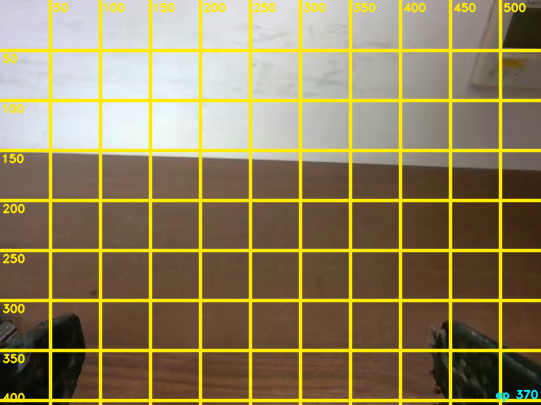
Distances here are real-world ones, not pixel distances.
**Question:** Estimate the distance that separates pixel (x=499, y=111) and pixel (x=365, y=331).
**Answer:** ~48.2 centimeters.

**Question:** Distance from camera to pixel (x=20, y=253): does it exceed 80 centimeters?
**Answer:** No.

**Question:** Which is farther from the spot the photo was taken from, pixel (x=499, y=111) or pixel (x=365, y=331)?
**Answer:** Pixel (x=499, y=111).

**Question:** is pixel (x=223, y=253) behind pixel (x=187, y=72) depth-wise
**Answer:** No.

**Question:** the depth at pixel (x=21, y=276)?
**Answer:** ~35.0 centimeters.

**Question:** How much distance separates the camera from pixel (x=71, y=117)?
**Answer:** ~58.7 centimeters.

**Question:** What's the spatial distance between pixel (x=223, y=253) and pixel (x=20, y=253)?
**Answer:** ~21.4 centimeters.

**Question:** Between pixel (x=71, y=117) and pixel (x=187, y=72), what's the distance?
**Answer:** ~20.9 centimeters.

